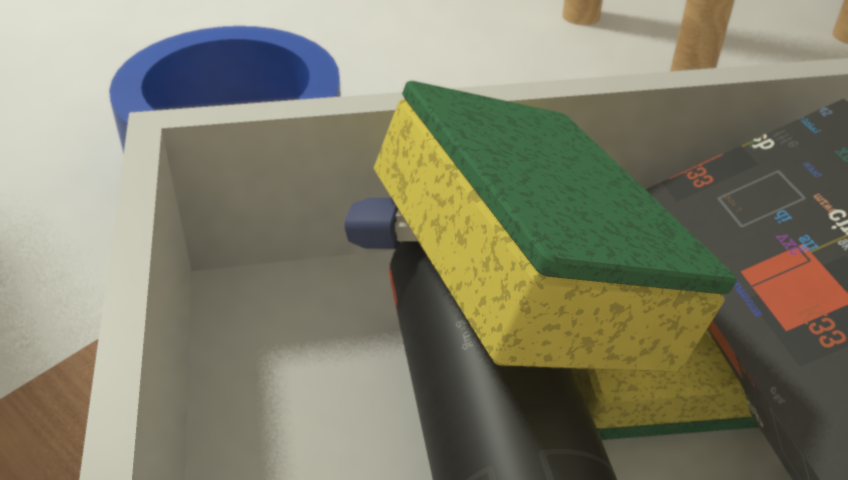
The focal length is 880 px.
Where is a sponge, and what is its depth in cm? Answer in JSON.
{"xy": [546, 236], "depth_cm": 22.9}
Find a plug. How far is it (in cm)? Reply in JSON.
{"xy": [377, 224], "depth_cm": 30.6}
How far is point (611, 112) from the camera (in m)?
0.354
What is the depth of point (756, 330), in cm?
28.5
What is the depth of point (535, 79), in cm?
50.0
